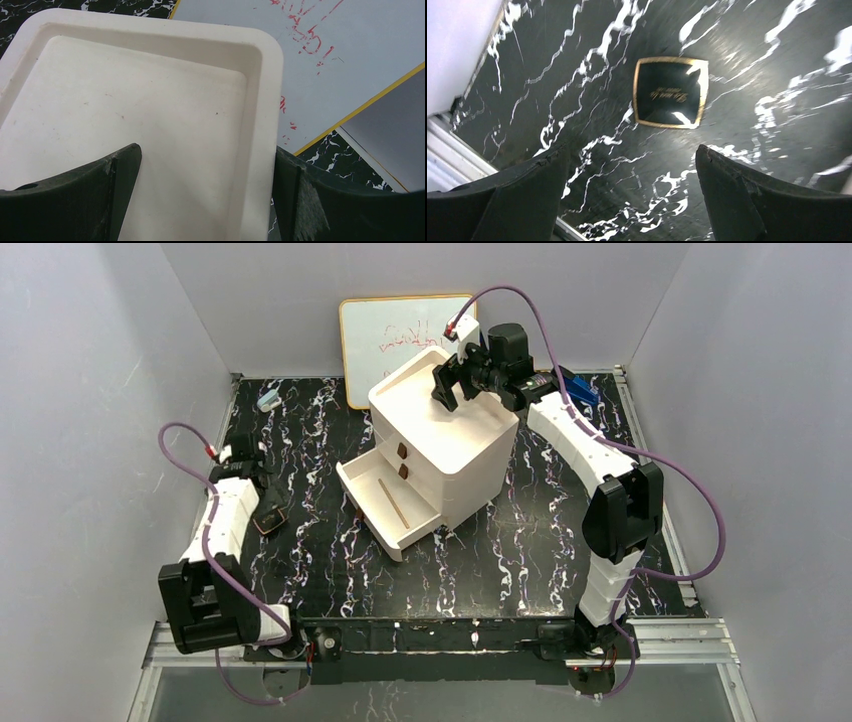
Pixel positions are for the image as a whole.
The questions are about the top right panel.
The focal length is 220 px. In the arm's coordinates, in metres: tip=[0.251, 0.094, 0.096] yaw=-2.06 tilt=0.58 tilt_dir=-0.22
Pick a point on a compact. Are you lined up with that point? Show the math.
Compact: at (671, 93)
Spot straight below the gripper: (644, 120)
Error right in the image ≈ 0.024 m
Error up in the image ≈ 0.027 m
Image right, in the arm's axes = (cos(yaw), sin(yaw)) = (cos(-2.06), sin(-2.06)) = (-0.470, -0.883)
Image up, in the arm's axes = (-sin(yaw), cos(yaw)) = (0.883, -0.470)
Move = error right × image right + error up × image up = 0.024 × (-0.470, -0.883) + 0.027 × (0.883, -0.470) = (0.013, -0.034) m
Target = tip + move = (0.251, 0.094) + (0.013, -0.034) = (0.264, 0.060) m
Distance to move = √(0.013² + (-0.034)²) = 0.036 m
Lined up (within 0.02 m)? 0.036 ≥ 0.02, so no
